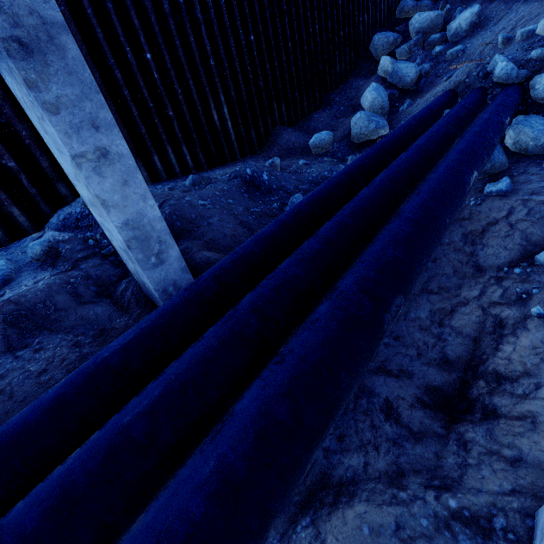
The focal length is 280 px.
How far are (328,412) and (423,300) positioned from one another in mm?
3707

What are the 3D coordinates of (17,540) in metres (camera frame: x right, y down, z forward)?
(-1.49, 1.57, 1.61)

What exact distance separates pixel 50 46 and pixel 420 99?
1248 cm

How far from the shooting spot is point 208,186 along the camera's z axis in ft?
21.3

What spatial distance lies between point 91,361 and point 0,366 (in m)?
2.33

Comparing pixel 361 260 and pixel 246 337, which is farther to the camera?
pixel 361 260

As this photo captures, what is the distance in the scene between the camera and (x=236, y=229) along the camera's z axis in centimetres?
587

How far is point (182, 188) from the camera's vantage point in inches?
264

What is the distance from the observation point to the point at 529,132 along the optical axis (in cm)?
637

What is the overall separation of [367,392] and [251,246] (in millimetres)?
2561

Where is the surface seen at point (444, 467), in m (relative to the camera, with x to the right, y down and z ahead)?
(1.96, 2.23, 3.13)

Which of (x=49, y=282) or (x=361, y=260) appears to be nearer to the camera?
(x=361, y=260)

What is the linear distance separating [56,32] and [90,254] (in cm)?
341

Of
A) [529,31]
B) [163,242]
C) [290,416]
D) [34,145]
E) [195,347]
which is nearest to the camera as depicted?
[290,416]

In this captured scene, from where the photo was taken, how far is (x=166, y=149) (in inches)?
315

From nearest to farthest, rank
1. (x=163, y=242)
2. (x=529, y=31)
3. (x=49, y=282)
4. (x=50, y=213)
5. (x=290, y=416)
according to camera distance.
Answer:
(x=290, y=416), (x=163, y=242), (x=49, y=282), (x=50, y=213), (x=529, y=31)

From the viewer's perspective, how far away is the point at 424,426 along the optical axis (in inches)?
139

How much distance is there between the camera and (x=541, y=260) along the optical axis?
4.39 metres

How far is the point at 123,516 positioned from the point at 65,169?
138 inches

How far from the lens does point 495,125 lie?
5.60 m

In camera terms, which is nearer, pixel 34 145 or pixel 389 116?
pixel 34 145

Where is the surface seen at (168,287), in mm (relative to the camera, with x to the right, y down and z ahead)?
(-1554, 238, 4120)

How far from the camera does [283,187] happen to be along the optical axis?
7.55m
